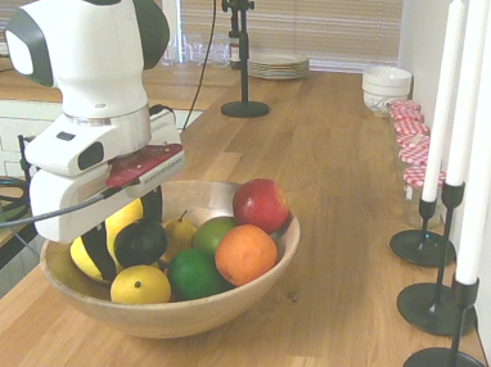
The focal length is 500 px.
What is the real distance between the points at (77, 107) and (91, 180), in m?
0.082
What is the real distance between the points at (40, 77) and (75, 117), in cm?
6.0
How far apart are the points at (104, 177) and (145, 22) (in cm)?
19.3
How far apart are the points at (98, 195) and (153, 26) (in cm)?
21.3
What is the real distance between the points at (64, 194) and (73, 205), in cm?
2.6
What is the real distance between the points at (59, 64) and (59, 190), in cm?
12.5
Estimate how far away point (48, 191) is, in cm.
49.9
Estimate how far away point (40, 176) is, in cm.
50.6
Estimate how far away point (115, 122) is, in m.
0.525
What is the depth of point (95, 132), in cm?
51.5
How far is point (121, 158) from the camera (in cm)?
55.6
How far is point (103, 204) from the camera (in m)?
0.560
